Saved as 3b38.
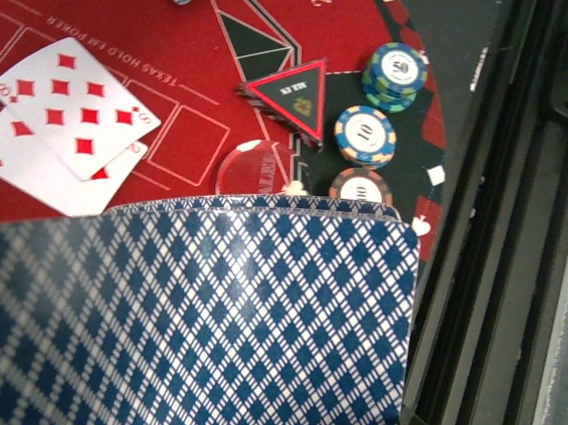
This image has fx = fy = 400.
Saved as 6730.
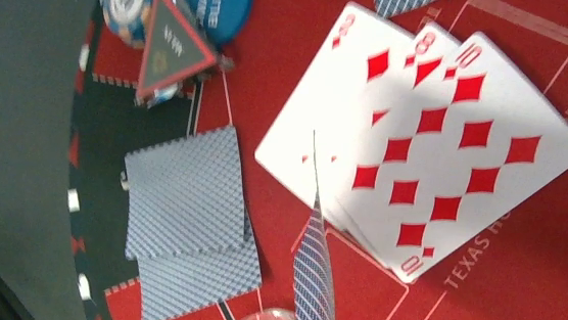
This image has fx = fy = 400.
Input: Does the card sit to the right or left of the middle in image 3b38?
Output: left
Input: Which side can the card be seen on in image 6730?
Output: right
